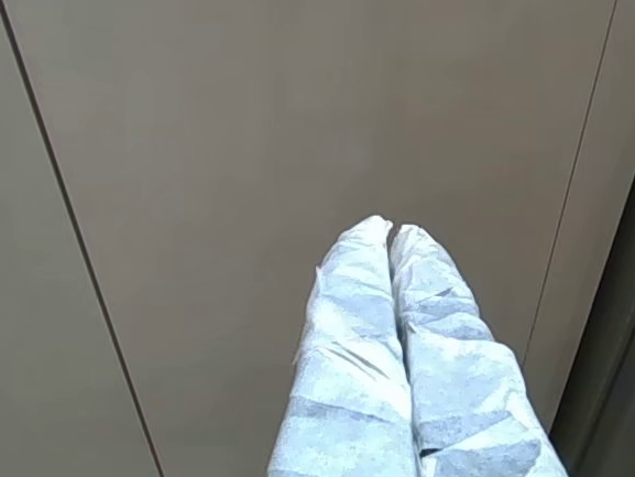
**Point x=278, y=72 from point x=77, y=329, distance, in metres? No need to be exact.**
0.33

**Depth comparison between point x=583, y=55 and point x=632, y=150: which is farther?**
point x=632, y=150

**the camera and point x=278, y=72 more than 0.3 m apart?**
yes

